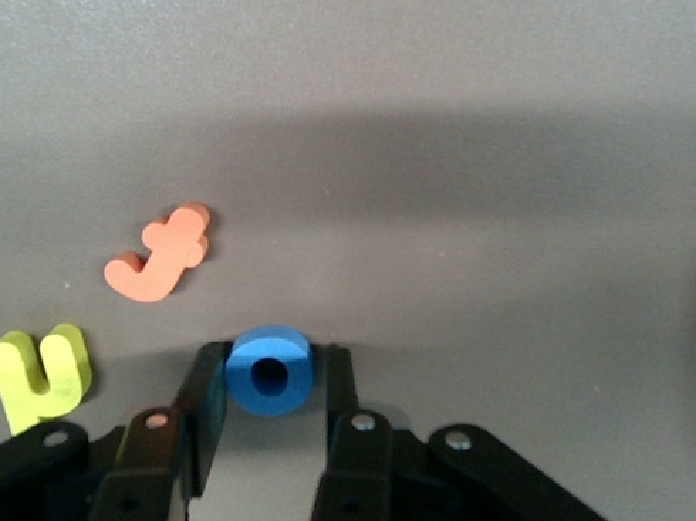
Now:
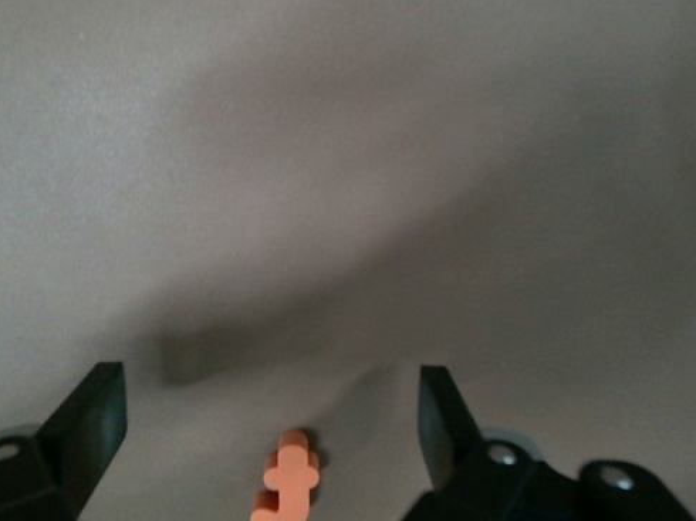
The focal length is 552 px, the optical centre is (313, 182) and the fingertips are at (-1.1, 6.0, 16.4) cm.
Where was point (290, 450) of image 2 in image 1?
[187, 213]
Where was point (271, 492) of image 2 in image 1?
[143, 253]
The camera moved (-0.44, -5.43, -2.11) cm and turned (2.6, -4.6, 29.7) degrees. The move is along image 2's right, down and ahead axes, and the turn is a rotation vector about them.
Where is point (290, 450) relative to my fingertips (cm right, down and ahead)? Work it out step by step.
In image 1: (187, 213)
Lens distortion: small
With the camera's turn undone = (187, 213) rotated by (-2.6, 4.6, -29.7) degrees = (268, 283)
Parallax in y = 283 - 450 = -167 px
Pixels from centre = 283 - 182 = 101 px
Depth = (focal length · move down - pixels from centre · move ahead) / parallax = (552 · (-5.43) - 101 · (-2.11)) / (-167) = (-2997.36 - (-213.11)) / (-167) = -2784.25 / (-167) = 16.7 cm
Right of the camera = (x - centre x) · depth / focal length = (290 - 313) · 16.7 / 552 = -0.7 cm
Down from the camera = (y - centre y) · depth / focal length = (450 - 182) · 16.7 / 552 = 8.1 cm
From the fingertips = (right, down, depth) - fingertips = (-0.7, 8.1, 16.7) - (-1.1, 6.0, 16.4) = (0.4, 2.1, 0.3) cm
Would the fingertips close on that exact spot? no
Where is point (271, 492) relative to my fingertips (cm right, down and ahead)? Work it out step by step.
In image 1: (143, 253)
Lens distortion: small
With the camera's turn undone = (143, 253) rotated by (-2.6, 4.6, -29.7) degrees = (250, 339)
Parallax in y = 339 - 492 = -153 px
Pixels from centre = 339 - 182 = 157 px
Depth = (focal length · move down - pixels from centre · move ahead) / parallax = (552 · (-5.43) - 157 · (-2.11)) / (-153) = (-2997.36 - (-331.27)) / (-153) = -2666.09 / (-153) = 17.4 cm
Right of the camera = (x - centre x) · depth / focal length = (271 - 313) · 17.4 / 552 = -1.3 cm
Down from the camera = (y - centre y) · depth / focal length = (492 - 182) · 17.4 / 552 = 9.8 cm
From the fingertips = (right, down, depth) - fingertips = (-1.3, 9.8, 17.4) - (-1.1, 6.0, 16.4) = (-0.2, 3.8, 1.0) cm
Would the fingertips close on that exact spot? no
